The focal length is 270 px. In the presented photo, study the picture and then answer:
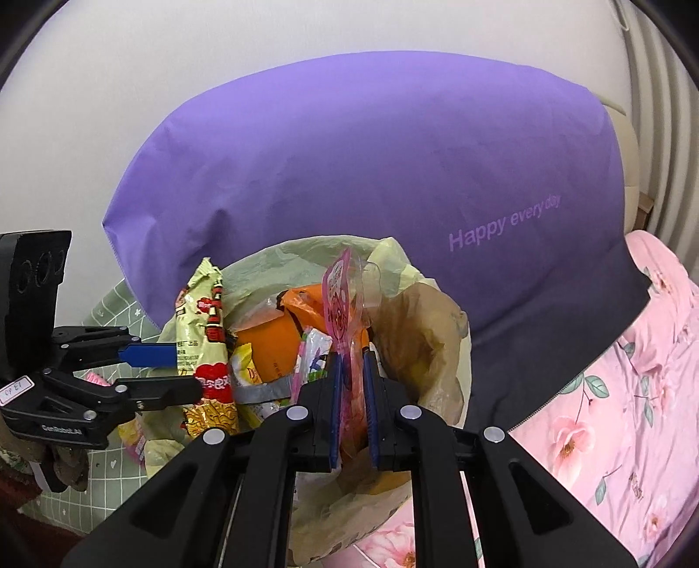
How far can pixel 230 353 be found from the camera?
18.9 cm

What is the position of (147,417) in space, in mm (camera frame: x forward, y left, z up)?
(144, 151, -92)

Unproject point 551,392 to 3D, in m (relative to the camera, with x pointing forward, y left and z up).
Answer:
(0.332, -0.330, -0.162)

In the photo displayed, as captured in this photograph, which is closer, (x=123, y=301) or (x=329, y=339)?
(x=329, y=339)

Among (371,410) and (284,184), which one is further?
(284,184)

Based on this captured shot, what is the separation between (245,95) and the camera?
23.3cm

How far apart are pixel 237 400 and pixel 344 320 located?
111mm

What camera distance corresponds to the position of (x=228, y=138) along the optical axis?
9.04 inches

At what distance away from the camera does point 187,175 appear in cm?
24.4

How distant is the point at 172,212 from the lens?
26.4cm

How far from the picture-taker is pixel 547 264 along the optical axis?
1.436ft

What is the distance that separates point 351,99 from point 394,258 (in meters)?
0.203

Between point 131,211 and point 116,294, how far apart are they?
17.4 centimetres

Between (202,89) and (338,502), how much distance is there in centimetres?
43.9

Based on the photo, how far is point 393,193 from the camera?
27.9cm

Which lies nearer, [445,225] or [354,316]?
[354,316]

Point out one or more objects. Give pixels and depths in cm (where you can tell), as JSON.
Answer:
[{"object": "big smooth purple cushion", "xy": [371, 184], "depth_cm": 26.7}, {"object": "pink flowered bedsheet", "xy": [632, 394]}]

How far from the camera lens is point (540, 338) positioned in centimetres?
40.9
